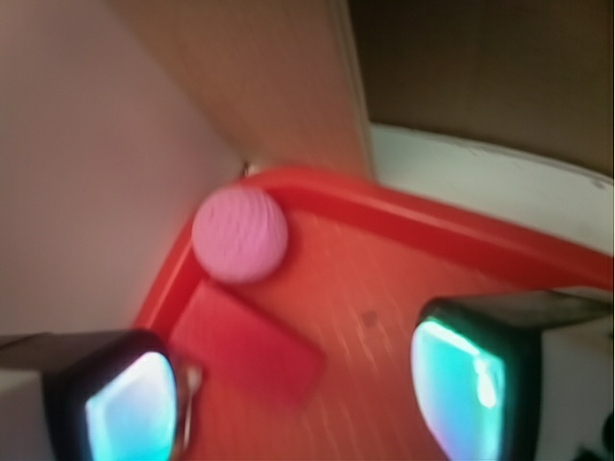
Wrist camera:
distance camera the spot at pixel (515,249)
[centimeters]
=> roughly 10.6 cm
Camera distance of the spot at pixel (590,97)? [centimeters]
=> roughly 10.0 cm
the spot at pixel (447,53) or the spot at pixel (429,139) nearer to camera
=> the spot at pixel (447,53)
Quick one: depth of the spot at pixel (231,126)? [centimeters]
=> roughly 14.2 cm
